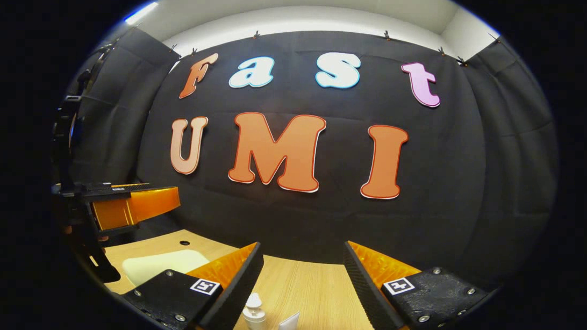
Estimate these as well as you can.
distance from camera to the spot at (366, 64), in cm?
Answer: 58.0 centimeters
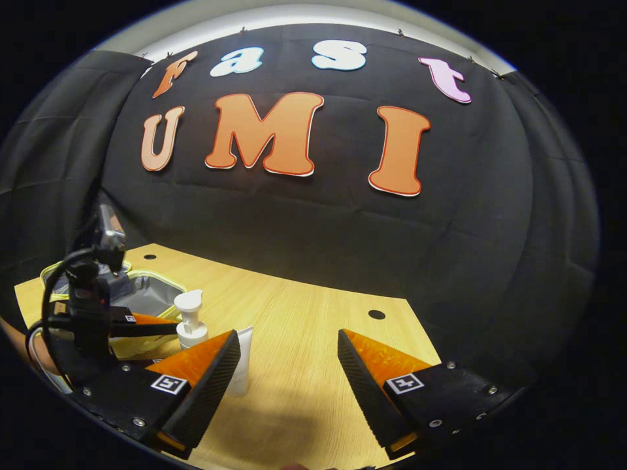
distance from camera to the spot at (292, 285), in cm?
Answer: 65.5 centimeters
